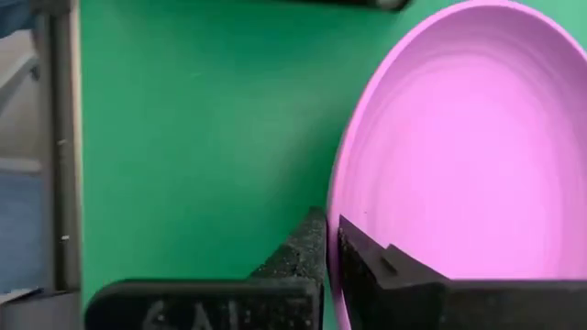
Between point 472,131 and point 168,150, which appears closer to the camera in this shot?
point 472,131

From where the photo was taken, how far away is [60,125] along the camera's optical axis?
16.6 centimetres

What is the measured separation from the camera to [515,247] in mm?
158

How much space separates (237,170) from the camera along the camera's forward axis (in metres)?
0.18

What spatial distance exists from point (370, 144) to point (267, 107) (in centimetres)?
8.1

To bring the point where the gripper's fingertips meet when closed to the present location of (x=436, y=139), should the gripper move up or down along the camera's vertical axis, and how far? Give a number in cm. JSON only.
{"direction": "up", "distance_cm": 3.2}

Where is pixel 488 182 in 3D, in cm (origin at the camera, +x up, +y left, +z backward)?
(-0.8, -10.1, -15.4)

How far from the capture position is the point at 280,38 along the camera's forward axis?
195mm

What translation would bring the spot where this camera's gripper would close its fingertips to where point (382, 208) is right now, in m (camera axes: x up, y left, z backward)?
(0.000, -0.029, -0.025)

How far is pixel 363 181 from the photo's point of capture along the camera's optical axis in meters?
0.13

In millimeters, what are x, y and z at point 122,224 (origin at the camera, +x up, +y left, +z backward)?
(-32, 97, -164)

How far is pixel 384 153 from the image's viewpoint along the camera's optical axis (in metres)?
0.13

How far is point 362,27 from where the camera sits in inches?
8.09

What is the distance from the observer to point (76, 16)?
173mm

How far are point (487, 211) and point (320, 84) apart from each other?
4.77 inches

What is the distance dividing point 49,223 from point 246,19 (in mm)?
165

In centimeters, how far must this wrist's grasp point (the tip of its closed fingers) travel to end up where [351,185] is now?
2.3

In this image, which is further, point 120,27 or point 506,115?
point 120,27

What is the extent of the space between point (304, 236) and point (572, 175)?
0.18 meters

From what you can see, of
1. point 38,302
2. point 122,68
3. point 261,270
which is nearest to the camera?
point 261,270

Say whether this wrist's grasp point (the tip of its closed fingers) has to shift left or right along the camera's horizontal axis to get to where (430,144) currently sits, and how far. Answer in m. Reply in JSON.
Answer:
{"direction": "right", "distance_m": 0.055}

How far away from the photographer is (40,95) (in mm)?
164

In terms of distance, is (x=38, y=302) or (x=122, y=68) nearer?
(x=38, y=302)

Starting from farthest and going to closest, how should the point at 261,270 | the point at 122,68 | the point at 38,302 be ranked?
the point at 122,68, the point at 38,302, the point at 261,270

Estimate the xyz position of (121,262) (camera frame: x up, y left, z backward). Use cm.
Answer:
(-5.2, 9.6, -16.2)

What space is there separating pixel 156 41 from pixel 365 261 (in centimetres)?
18.4

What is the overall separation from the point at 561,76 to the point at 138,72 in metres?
0.23
